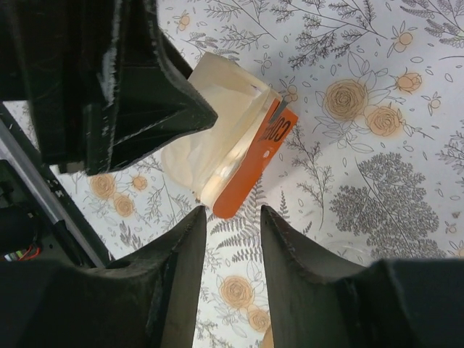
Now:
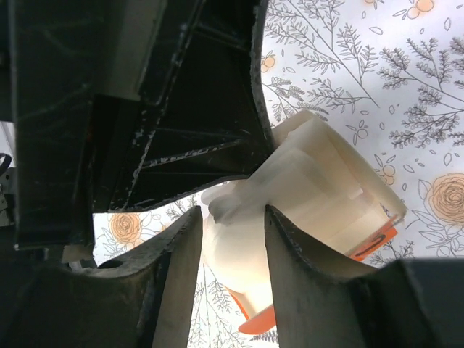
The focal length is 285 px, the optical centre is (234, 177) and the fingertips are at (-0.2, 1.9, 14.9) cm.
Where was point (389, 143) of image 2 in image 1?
[289, 67]
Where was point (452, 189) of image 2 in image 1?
[340, 93]
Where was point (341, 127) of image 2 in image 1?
[250, 62]
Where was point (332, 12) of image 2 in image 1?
out of view
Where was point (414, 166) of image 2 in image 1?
[310, 81]
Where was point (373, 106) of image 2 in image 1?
[272, 40]
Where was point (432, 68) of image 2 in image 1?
out of view
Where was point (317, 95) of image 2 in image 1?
[228, 40]
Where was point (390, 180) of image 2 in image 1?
[294, 97]
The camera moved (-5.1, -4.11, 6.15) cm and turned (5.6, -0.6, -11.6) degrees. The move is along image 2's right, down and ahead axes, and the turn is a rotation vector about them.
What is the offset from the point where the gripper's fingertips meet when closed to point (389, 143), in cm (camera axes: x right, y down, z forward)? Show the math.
Same point in image 1: (289, 67)
Lens distortion: small
Without the rotation = (289, 67) rotated by (-5.6, 0.6, 11.6) degrees = (308, 111)
Disparity in x = 308 - 389 = -81 px
Pixels from centre = 308 - 234 = 74 px
Depth = (focal length * move right - pixels from centre * move ahead) / disparity = (285 * (-5.1) - 74 * 6.15) / (-81) = (-1453.5 - 455.1) / (-81) = -1908.6 / (-81) = 23.6 cm
Right of the camera = (x - centre x) * depth / focal length = (389 - 234) * 23.6 / 285 = 12.8 cm
Down from the camera = (y - centre y) * depth / focal length = (143 - 177) * 23.6 / 285 = -2.8 cm
From the fingertips = (right, down, depth) - fingertips = (12.8, -2.8, 23.6) - (-0.2, 1.9, 14.9) = (13.0, -4.7, 8.7) cm
Between the fingers? no
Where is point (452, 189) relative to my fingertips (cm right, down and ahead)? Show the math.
Same point in image 1: (340, 93)
Lens distortion: small
Without the rotation = (340, 93) rotated by (-5.6, 0.6, 11.6) degrees = (353, 145)
Disparity in x = 353 - 452 = -99 px
Pixels from centre = 353 - 234 = 119 px
Depth = (focal length * move right - pixels from centre * move ahead) / disparity = (285 * (-5.1) - 119 * 6.15) / (-99) = (-1453.5 - 731.85) / (-99) = -2185.35 / (-99) = 22.1 cm
Right of the camera: about 17.1 cm
Down from the camera: about 1.0 cm
From the fingertips = (right, down, depth) - fingertips = (17.1, 1.0, 22.1) - (-0.2, 1.9, 14.9) = (17.3, -0.9, 7.2) cm
Between the fingers? no
